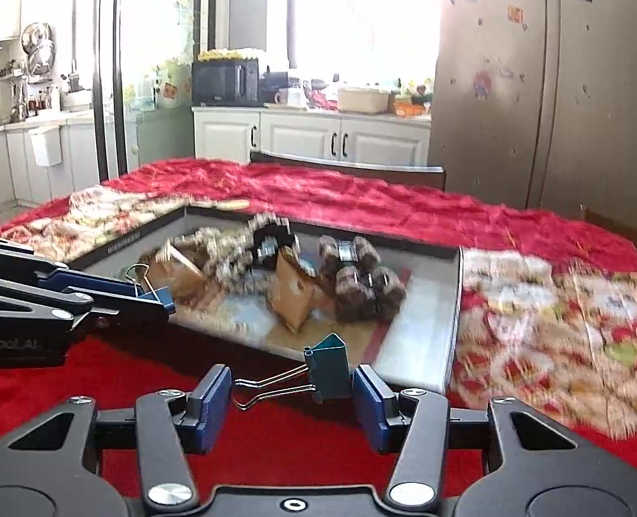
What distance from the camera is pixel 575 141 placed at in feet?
3.916

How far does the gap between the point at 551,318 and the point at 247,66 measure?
2.034 m

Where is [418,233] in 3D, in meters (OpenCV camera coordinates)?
(0.128, -0.033, 0.516)

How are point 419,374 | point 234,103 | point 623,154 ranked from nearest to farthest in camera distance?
point 419,374, point 623,154, point 234,103

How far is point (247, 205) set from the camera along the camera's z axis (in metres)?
0.588

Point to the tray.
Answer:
(456, 308)

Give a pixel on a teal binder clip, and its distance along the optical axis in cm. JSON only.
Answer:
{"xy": [330, 366], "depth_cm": 13.6}

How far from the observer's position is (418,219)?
1.855ft

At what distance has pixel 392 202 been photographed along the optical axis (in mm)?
626

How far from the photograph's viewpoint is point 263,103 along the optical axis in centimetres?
208.3

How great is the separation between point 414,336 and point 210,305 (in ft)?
0.541

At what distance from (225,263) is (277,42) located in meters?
2.316

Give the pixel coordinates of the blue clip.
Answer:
(164, 295)

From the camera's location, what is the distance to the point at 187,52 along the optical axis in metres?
2.205

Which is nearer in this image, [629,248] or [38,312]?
[38,312]

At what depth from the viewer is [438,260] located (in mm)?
389

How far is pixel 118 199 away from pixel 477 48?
124.5 centimetres

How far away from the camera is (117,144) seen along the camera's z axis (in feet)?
6.151

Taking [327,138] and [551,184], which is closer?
[551,184]

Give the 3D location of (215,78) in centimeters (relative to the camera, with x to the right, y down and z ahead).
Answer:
(-55.7, -100.9, 209.6)
